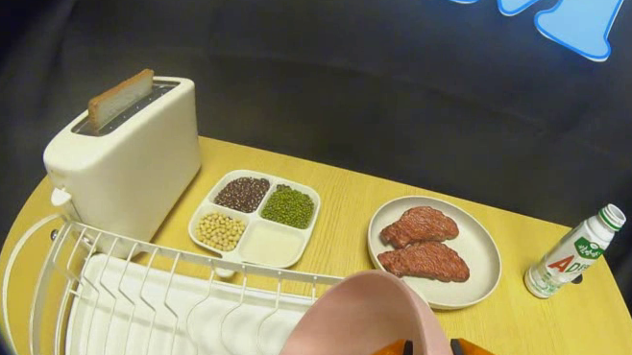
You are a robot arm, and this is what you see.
is the camera less than 630 mm away from the wooden table near <570, 323>
yes
Would you say the pink plate near <349, 333> lies more than 340 mm from where the camera is?
no
Say whether the surface at <436, 100> is located less than 1000 mm from the camera that shot this.
yes
More than 260 mm between the camera and the surface at <256, 65>?
yes
How much deeper does the surface at <206, 92> sit in the image than the surface at <229, 26>?
by 83 mm
depth from camera for the surface at <291, 130>
Its depth is about 574 mm.
